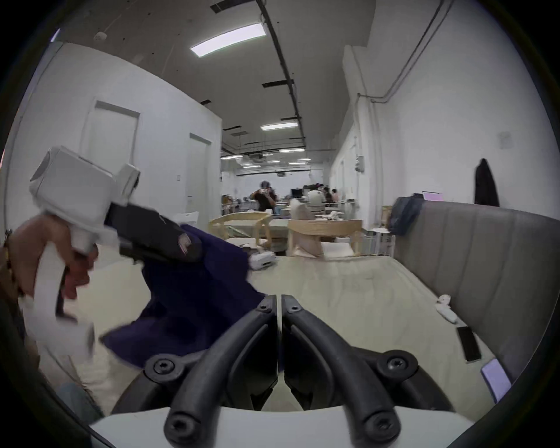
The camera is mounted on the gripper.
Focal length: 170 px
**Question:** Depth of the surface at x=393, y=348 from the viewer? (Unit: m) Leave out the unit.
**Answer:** 0.29

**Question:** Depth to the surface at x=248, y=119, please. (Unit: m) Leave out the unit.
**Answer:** 6.64

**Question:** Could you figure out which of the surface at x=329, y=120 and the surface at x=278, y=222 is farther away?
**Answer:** surface at x=329, y=120

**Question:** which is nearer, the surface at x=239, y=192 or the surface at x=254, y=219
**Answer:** surface at x=254, y=219

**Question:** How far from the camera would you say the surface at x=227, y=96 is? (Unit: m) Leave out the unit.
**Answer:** 4.91

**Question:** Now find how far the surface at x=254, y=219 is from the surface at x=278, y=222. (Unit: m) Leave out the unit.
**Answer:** 0.61

